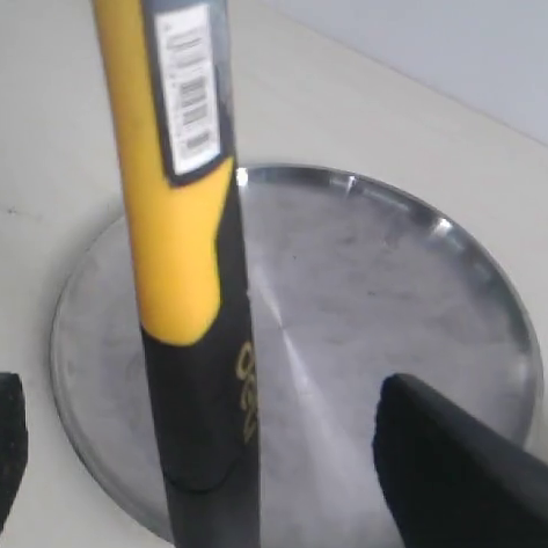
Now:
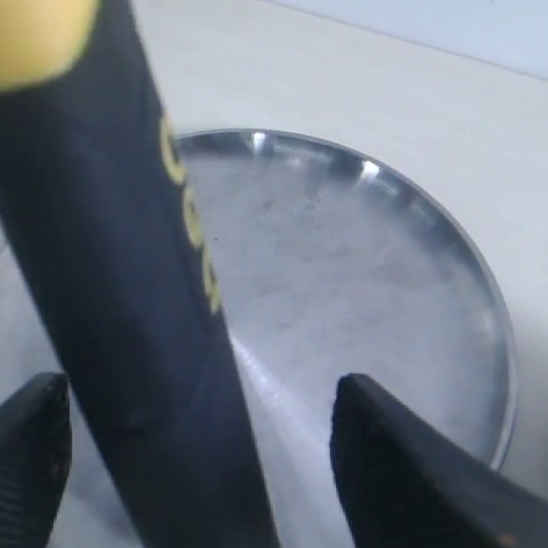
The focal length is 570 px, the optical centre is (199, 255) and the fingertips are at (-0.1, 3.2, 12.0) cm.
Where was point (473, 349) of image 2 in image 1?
[501, 406]
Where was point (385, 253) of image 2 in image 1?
[444, 305]
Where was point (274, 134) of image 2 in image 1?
[366, 180]
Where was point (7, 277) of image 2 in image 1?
[115, 244]
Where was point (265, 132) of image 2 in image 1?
[359, 177]
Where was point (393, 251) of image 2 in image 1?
[452, 306]
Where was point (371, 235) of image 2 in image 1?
[435, 287]
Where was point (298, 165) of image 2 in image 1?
[382, 211]
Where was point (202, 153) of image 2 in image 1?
[298, 182]
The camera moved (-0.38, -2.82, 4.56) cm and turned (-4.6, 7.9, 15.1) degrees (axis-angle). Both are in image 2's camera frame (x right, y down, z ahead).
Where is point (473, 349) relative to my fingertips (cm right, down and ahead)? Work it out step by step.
Match in image 1: (501, 406)
Lens distortion: small
With the camera's turn undone = (501, 406) rotated by (4.6, -7.9, -15.1) degrees = (425, 283)
Shift in y = 283 − 349 = -66 px
Pixels from centre = 283 − 255 = 28 px
Depth = (focal length × move down − pixels from centre × move ahead) / shift = (570 × (-2.82) − 28 × 4.56) / (-66) = (-1607.4 − 127.68) / (-66) = -1735.08 / (-66) = 26.3 cm
Right of the camera ≈ 12.5 cm
Down from the camera ≈ 4.3 cm
From the fingertips = (right, down, depth) − fingertips = (12.5, 4.3, 26.3) − (-0.1, 3.2, 12.0) = (12.6, 1.1, 14.3) cm
If I closed now, would that point be between the fingertips? no
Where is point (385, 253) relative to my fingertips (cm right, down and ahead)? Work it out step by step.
Match in image 1: (444, 305)
Lens distortion: small
With the camera's turn undone = (444, 305) rotated by (4.6, -7.9, -15.1) degrees = (355, 206)
Shift in y = 206 − 253 = -47 px
Pixels from centre = 206 − 255 = -49 px
Depth = (focal length × move down − pixels from centre × move ahead) / shift = (570 × (-2.82) − (-49) × 4.56) / (-47) = (-1607.4 − (-223.44)) / (-47) = -1383.96 / (-47) = 29.4 cm
Right of the camera = (x − centre x) × depth / focal length = (385 − 199) × 29.4 / 570 = 9.6 cm
Down from the camera = (y − centre y) × depth / focal length = (253 − 255) × 29.4 / 570 = -0.1 cm
From the fingertips = (right, down, depth) − fingertips = (9.6, -0.1, 29.4) − (-0.1, 3.2, 12.0) = (9.7, -3.3, 17.4) cm
If I closed now, would that point be between the fingertips? no
